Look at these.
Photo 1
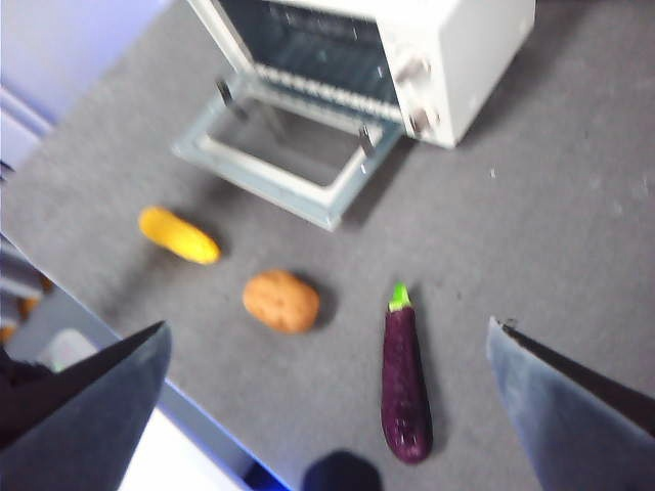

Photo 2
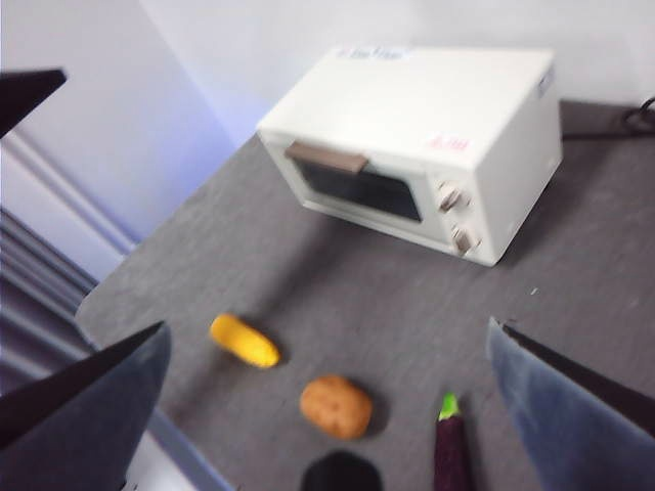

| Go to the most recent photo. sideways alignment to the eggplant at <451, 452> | Right by 4.7 in. |
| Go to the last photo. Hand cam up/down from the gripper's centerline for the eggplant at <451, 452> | Down. |
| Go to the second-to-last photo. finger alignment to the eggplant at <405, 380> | Right by 2.6 in; down by 8.2 in. |
